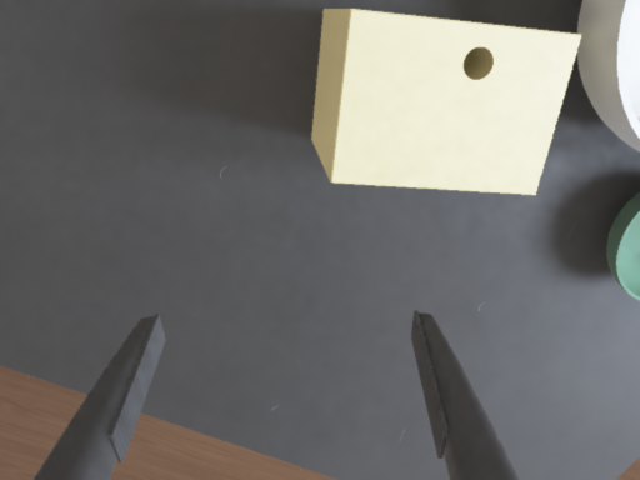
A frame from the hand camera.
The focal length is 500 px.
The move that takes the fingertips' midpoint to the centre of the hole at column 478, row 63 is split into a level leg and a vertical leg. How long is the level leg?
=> Roughly 10 centimetres
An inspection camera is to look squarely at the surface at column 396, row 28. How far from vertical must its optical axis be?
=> Roughly 0 degrees
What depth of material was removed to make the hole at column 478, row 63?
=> Roughly 2 centimetres
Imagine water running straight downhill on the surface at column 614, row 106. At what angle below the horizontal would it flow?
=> Roughly 88 degrees
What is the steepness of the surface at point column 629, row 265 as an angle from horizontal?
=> Roughly 39 degrees
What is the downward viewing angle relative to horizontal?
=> Roughly 64 degrees
